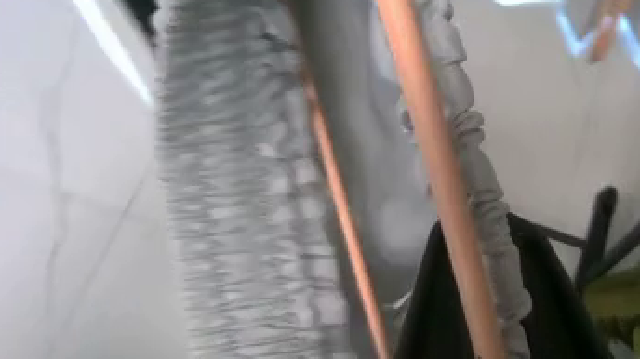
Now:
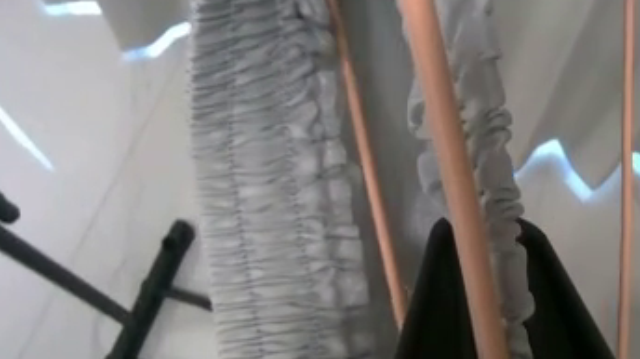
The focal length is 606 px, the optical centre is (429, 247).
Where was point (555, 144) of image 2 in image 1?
[618, 14]
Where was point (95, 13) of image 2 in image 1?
out of view
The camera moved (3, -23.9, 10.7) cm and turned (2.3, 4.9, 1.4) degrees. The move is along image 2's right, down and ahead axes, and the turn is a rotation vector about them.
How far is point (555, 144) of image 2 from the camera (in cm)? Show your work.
Match in image 1: (618, 14)
Lens distortion: small
Corrected for the turn = (618, 14) rotated by (-2.3, -4.9, -1.4) degrees = (555, 43)
Shift in y = 43 - 144 = -101 px
Pixels from centre = 43 - 247 = -204 px
Depth = (focal length * move down - pixels from centre * move ahead) / shift = (606 * (-23.9) - (-204) * 10.7) / (-101) = (-14483.4 - (-2182.8)) / (-101) = -12300.6 / (-101) = 121.8 cm
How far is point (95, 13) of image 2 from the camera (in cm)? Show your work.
Match in image 1: out of view, so can't triangulate
Depth by eye: about 125.5 cm
